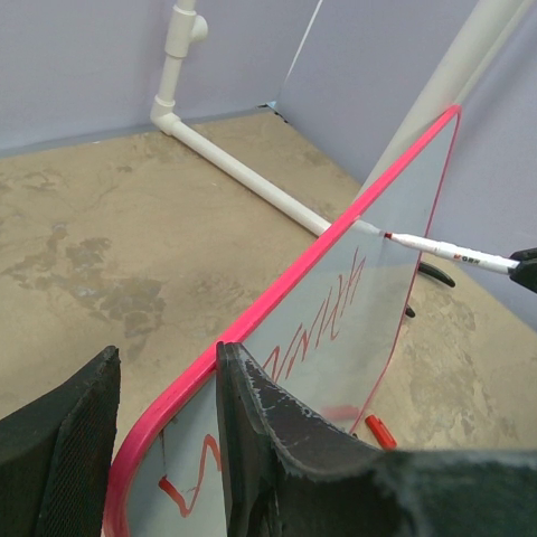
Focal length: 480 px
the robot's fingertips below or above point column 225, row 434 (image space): above
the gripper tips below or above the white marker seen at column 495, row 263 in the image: below
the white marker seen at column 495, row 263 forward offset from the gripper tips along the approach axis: 5 in
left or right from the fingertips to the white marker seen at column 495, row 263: right
